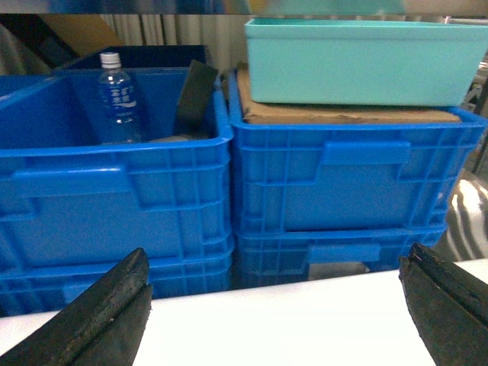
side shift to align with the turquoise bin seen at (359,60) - Right: 13.1 centimetres
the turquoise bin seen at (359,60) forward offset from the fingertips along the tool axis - 34.9 centimetres
